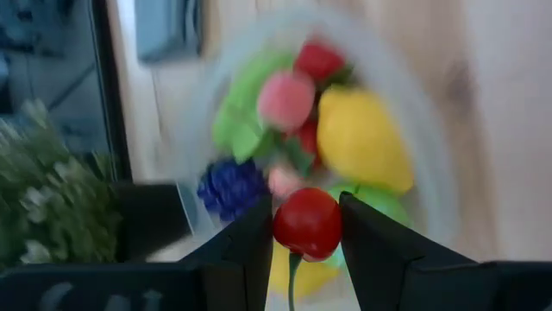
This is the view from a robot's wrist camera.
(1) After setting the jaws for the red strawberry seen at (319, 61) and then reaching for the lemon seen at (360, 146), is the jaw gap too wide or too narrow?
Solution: Too narrow
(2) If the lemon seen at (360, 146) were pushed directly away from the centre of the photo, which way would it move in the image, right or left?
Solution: Right
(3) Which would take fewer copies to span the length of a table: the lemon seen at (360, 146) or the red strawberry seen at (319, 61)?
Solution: The lemon
